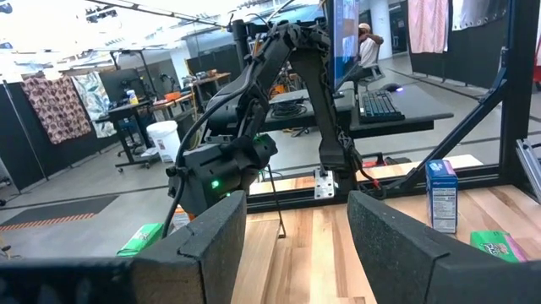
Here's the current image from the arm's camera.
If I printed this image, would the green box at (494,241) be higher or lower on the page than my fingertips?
The green box at (494,241) is lower in the image.
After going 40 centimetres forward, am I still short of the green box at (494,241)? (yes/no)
no
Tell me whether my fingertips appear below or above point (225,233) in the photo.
In the photo, the fingertips are above point (225,233).
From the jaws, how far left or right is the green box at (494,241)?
Approximately 24.9 centimetres right.
